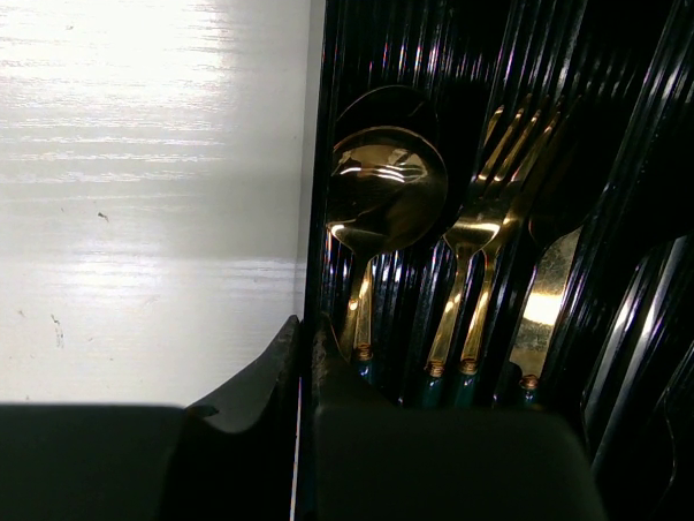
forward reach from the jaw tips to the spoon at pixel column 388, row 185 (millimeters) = 32
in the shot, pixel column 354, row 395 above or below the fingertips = below
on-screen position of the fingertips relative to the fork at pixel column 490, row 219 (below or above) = below
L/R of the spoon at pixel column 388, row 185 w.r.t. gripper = right
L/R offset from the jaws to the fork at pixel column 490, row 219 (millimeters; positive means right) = 64
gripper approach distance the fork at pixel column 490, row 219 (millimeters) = 34
